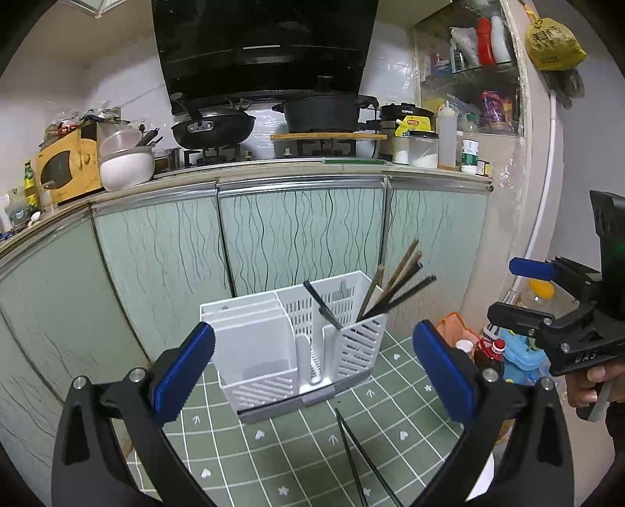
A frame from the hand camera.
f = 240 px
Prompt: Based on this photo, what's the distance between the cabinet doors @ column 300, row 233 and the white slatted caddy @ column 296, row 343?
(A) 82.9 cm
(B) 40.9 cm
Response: B

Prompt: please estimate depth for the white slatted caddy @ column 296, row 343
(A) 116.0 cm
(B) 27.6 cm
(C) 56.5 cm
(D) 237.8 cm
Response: B

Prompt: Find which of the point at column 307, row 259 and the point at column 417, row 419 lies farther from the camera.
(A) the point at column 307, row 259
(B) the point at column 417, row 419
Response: A

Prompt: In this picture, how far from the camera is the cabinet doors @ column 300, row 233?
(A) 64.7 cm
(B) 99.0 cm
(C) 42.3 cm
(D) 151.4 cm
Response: A

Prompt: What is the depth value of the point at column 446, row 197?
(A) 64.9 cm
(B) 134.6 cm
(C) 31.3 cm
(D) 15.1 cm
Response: A

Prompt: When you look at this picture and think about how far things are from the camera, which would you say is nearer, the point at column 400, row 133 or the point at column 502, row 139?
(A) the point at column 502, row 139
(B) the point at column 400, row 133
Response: A

